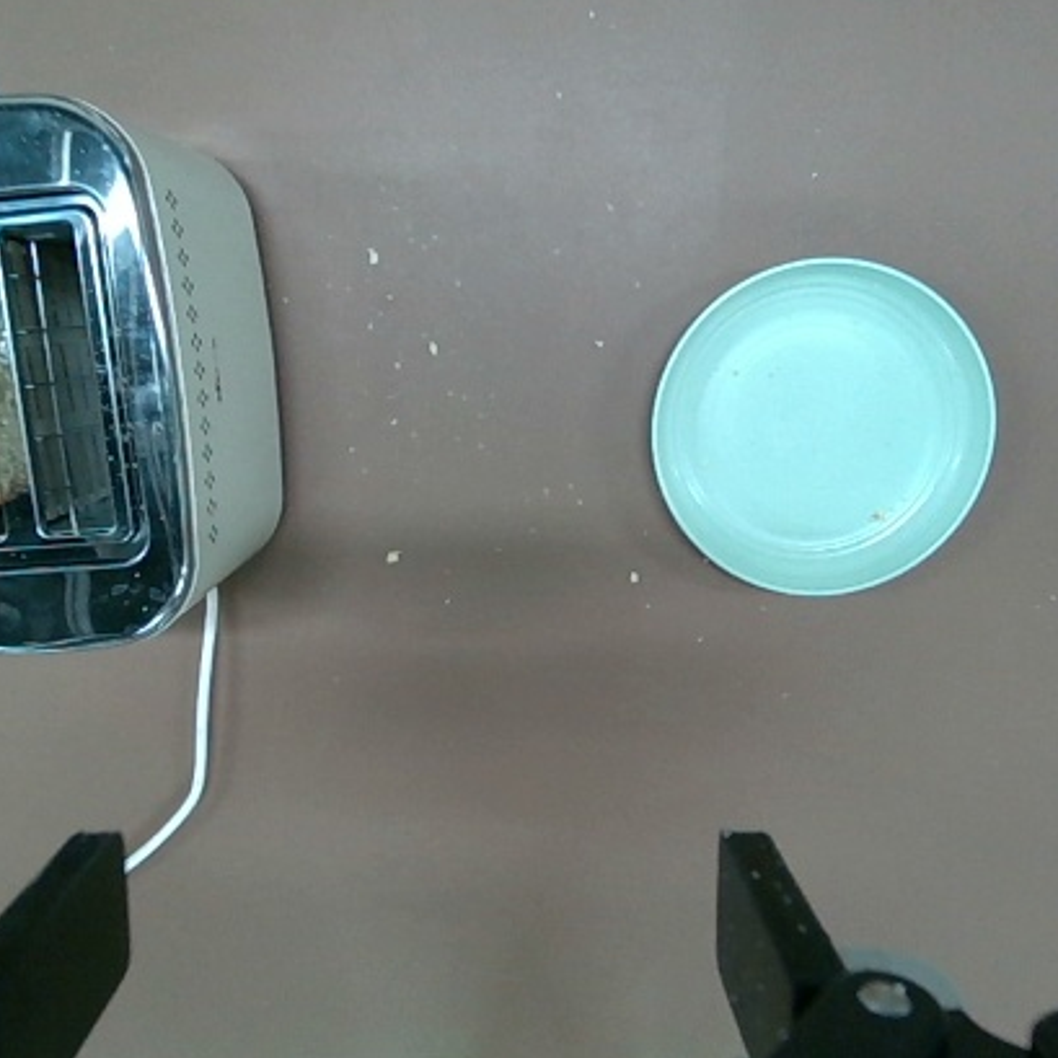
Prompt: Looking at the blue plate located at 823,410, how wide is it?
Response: Side to side, the width of the blue plate located at 823,410 is about 7.8 inches.

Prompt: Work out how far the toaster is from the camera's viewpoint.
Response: The distance between the lens and the toaster is 16.9 inches.

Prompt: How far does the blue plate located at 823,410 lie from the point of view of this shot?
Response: The camera sees the blue plate located at 823,410 at a depth of 23.5 inches.

